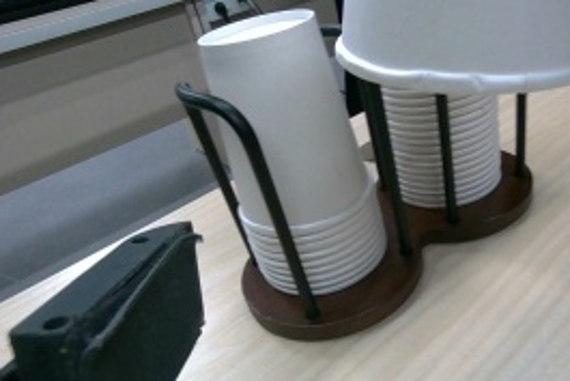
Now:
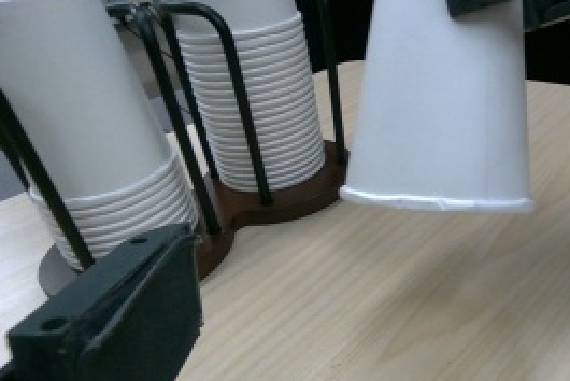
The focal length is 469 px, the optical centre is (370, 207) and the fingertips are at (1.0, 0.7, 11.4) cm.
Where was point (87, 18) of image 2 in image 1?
[310, 51]
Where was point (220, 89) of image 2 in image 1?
[415, 108]
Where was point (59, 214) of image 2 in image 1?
[285, 241]
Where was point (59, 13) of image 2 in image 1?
[290, 48]
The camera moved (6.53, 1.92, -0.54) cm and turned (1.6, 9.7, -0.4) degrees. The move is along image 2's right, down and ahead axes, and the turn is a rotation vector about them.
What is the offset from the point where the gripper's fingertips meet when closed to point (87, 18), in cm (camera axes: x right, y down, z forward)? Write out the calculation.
Same point in image 1: (310, 51)
Lens distortion: small
Without the rotation = (310, 51) rotated by (-1.6, -9.7, 0.4) degrees = (229, 59)
Disparity in x = 229 - 87 = 142 px
Pixels from centre = 229 - 370 = -141 px
Depth = (focal length * move right - pixels from centre * move ahead) / disparity = (469 * 6.53 - (-141) * (-0.54)) / 142 = (3062.57 - 76.14) / 142 = 2986.43 / 142 = 21.0 cm
Right of the camera: about -12.8 cm
Down from the camera: about -8.6 cm
From the fingertips = (right, down, depth) - fingertips = (-12.8, -8.6, 21.0) - (1.0, 0.7, 11.4) = (-13.8, -9.3, 9.6) cm
Would closing now pinch that exact spot? no
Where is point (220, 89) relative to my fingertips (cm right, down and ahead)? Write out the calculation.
Same point in image 1: (415, 108)
Lens distortion: small
Without the rotation = (415, 108) rotated by (-1.6, -9.7, 0.4) degrees = (336, 122)
Disparity in x = 336 - 220 = 116 px
Pixels from centre = 336 - 370 = -34 px
Depth = (focal length * move right - pixels from centre * move ahead) / disparity = (469 * 6.53 - (-34) * (-0.54)) / 116 = (3062.57 - 18.36) / 116 = 3044.21 / 116 = 26.2 cm
Right of the camera = (x - centre x) * depth / focal length = (220 - 370) * 26.2 / 469 = -8.4 cm
Down from the camera = (y - centre y) * depth / focal length = (89 - 207) * 26.2 / 469 = -6.6 cm
From the fingertips = (right, down, depth) - fingertips = (-8.4, -6.6, 26.2) - (1.0, 0.7, 11.4) = (-9.4, -7.3, 14.8) cm
Would closing now pinch that exact spot? no
